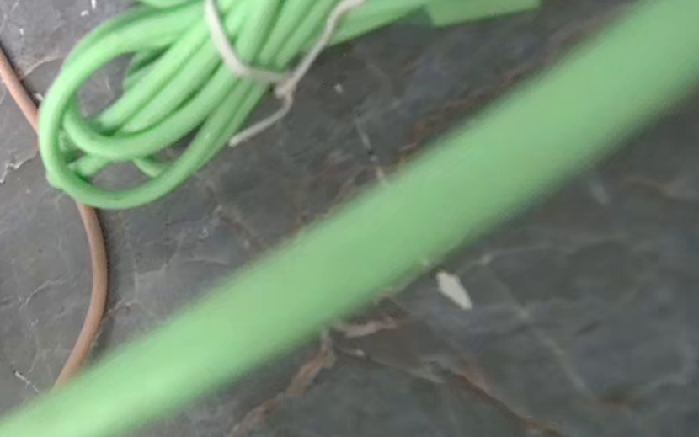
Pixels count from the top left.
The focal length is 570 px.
- How far apart are the surface at (280, 7) and the surface at (454, 26) in real space, point to point? Answer in cm.
= 2.8
- What depth would a depth sensor at the camera report for the surface at (590, 29)? Answer in cm.
= 9.2
- Could you work out the distance between the surface at (553, 208) and the surface at (381, 40)? Answer in cm.
= 3.5
- Which would the camera see as farther away: the surface at (553, 208) or the surface at (45, 266)?
= surface at (45, 266)
- Depth reading at the surface at (655, 436)? Answer in cm.
= 9.6
- Give me the depth of the surface at (381, 40). Answer in cm.
= 10.0
- Tell me if the surface at (454, 26) is beyond 5 cm from the camera.
= Yep
